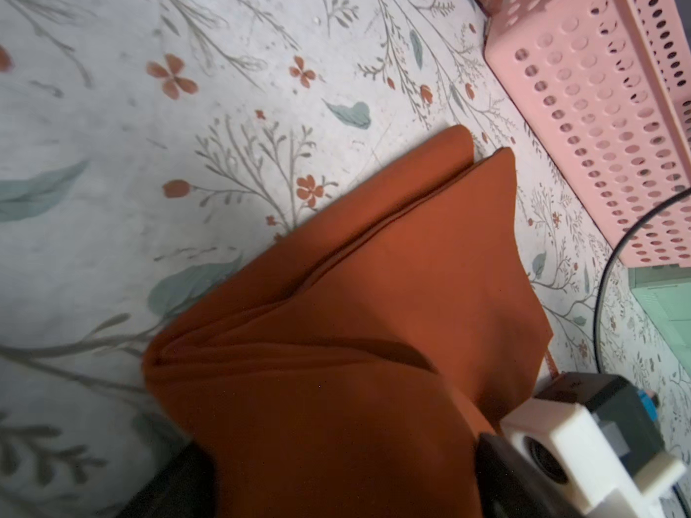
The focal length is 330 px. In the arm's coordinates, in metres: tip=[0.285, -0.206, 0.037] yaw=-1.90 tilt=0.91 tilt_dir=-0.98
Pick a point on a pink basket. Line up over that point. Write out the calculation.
Pink basket: at (587, 52)
Where the gripper would land: (293, 433)
Offset right in the picture ≈ 0.178 m
Offset up in the picture ≈ 0.205 m
Picture right, in the arm's axes = (cos(yaw), sin(yaw)) = (cos(-1.90), sin(-1.90)) = (-0.323, -0.946)
Picture up, in the arm's axes = (-sin(yaw), cos(yaw)) = (0.946, -0.323)
Move = offset right × picture right + offset up × picture up = 0.178 × (-0.323, -0.946) + 0.205 × (0.946, -0.323) = (0.136, -0.235) m
New position = tip + move = (0.285, -0.206) + (0.136, -0.235) = (0.421, -0.441) m
Length of the move = √(0.136² + (-0.235)²) = 0.272 m
Lined up before the move (within 0.02 m)? 0.272 ≥ 0.02, so no
